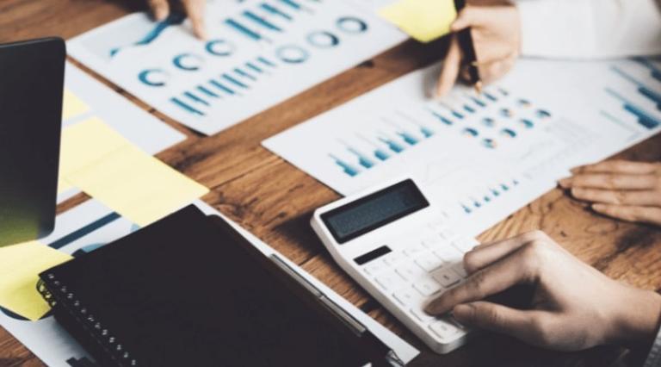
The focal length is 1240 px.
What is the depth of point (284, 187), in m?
1.101
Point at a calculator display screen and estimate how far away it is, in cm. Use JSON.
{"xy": [374, 211], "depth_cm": 103.9}
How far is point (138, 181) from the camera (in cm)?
109.1
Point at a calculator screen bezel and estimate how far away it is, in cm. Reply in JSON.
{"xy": [383, 220], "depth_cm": 103.3}
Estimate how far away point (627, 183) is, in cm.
112.9
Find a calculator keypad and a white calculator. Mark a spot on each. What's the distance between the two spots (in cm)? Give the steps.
Calculator keypad: at (423, 275), depth: about 100.6 cm
White calculator: at (398, 255), depth: about 101.9 cm
Difference across the image: about 2.5 cm
Depth difference = 101.9 - 100.6 = 1.3 cm
Distance = sqrt(difference across the image^2 + depth difference^2) = sqrt(2.5^2 + 1.3^2) = 2.8 cm
